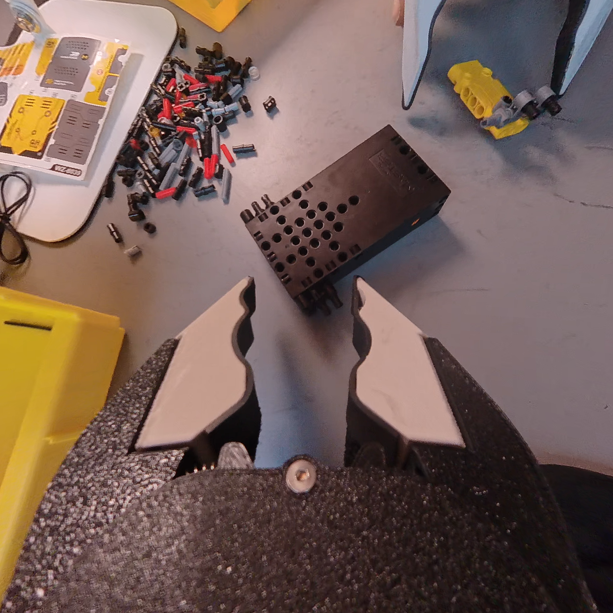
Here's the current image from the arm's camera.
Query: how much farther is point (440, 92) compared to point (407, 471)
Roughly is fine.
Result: 0.12 m
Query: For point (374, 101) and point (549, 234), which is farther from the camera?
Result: point (374, 101)
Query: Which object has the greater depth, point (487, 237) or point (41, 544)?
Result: point (487, 237)
